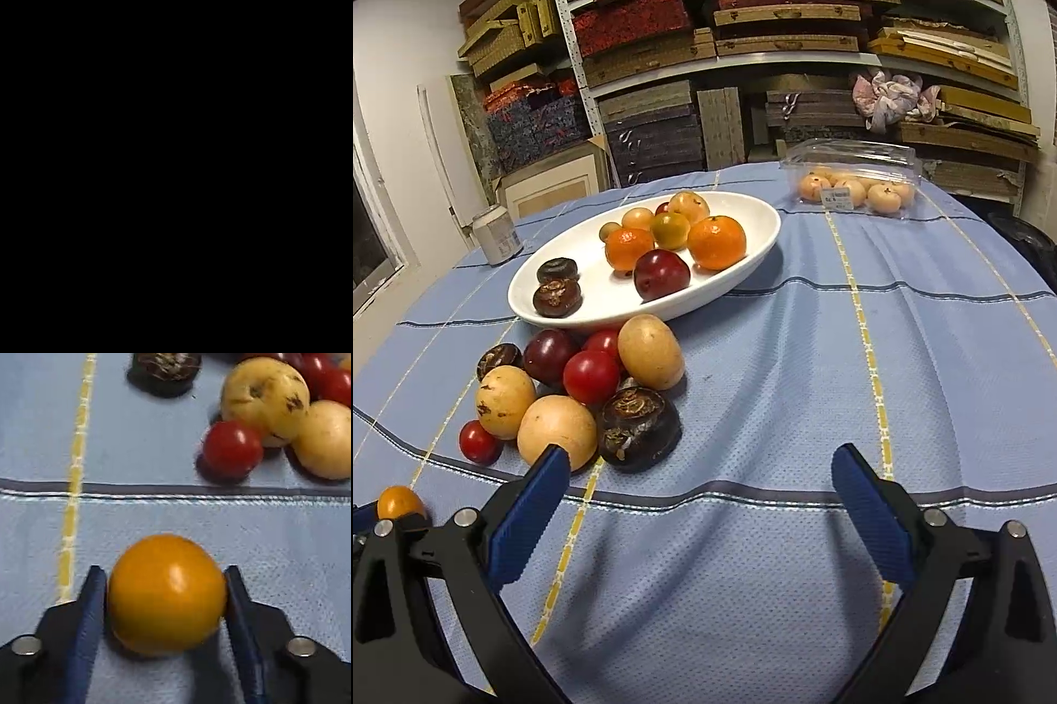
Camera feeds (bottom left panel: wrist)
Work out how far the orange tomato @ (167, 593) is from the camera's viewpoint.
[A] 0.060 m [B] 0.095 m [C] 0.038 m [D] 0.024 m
B
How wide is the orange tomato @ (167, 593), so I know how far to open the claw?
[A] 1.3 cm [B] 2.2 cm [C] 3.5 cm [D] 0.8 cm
C
